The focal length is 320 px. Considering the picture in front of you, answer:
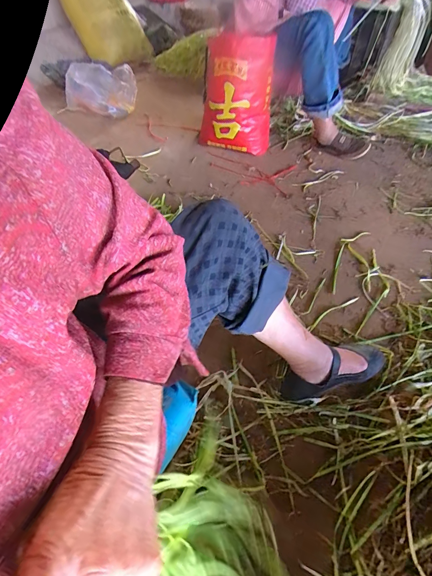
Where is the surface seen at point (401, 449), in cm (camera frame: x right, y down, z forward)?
(33.1, 28.8, 57.5)

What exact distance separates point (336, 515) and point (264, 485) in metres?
0.120

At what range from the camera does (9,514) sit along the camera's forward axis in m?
0.180

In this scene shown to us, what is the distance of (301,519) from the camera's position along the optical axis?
51.3 centimetres

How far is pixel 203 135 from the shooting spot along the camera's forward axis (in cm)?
135.7

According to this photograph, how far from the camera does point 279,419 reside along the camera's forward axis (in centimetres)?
61.6

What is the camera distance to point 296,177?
125.3 cm

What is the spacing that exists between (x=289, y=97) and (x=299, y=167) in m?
0.496

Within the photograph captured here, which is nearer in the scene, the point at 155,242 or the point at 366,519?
the point at 155,242

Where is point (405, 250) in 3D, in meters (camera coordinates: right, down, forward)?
(0.559, -0.112, 0.951)

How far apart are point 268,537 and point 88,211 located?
1.599 feet

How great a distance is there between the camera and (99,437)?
0.223 meters

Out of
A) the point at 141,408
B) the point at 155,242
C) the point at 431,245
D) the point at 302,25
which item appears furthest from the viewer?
the point at 302,25

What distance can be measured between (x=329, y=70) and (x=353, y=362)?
108.1cm

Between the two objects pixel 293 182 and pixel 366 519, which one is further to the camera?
pixel 293 182

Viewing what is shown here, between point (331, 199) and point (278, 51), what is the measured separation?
0.807 meters

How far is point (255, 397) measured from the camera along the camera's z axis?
643 mm

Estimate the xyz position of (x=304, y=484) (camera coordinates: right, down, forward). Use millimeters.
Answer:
(149, 331, 544)

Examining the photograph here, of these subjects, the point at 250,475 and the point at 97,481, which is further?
the point at 250,475

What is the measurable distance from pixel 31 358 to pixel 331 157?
1465 mm

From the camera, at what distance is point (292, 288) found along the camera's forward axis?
857 mm

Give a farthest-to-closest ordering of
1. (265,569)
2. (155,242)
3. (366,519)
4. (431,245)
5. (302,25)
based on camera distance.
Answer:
1. (302,25)
2. (431,245)
3. (366,519)
4. (265,569)
5. (155,242)

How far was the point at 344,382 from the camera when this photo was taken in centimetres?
63.7
